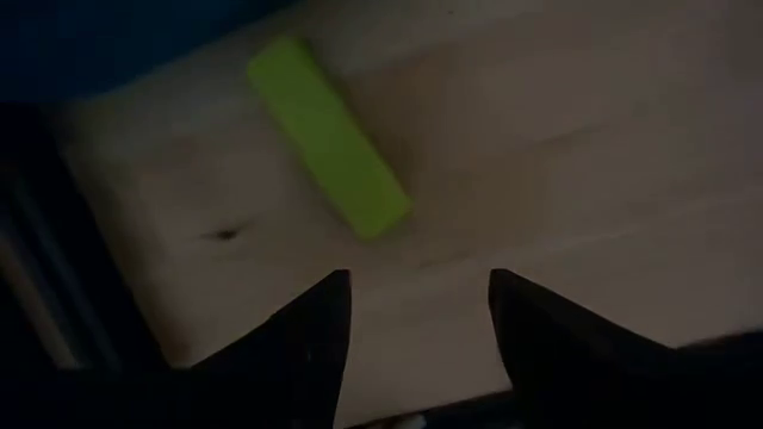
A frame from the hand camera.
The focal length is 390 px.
**The yellow-green block width?**
26mm

**What's the end-to-end length of the yellow-green block?**
85mm

**Give me the depth of the yellow-green block.**
152mm

